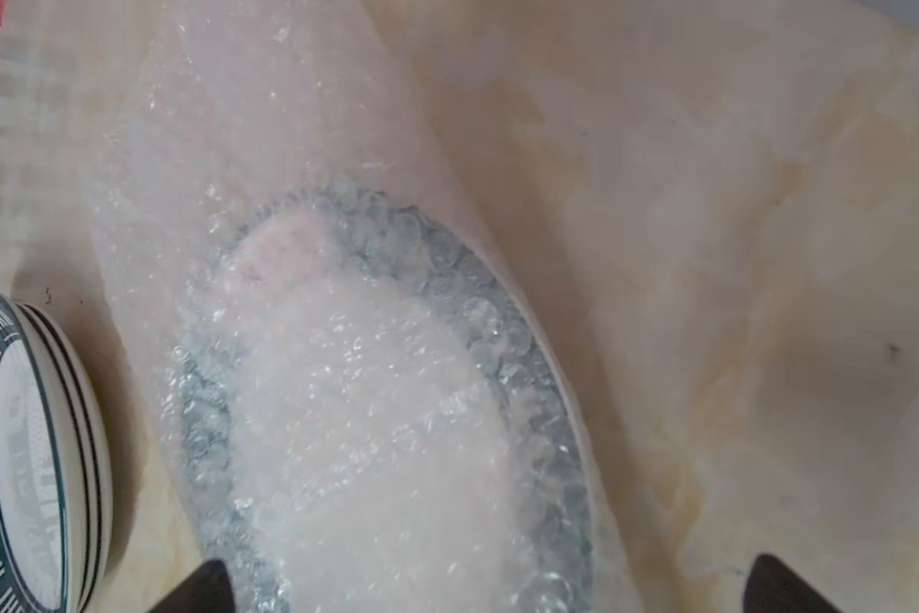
Should the camera swing left or right to carry the round white dark-rimmed plate at (32,474) away from the centre of the view? -> right
To get the round white dark-rimmed plate at (32,474) more centred, should the arm rotate the camera a bit right? -> no
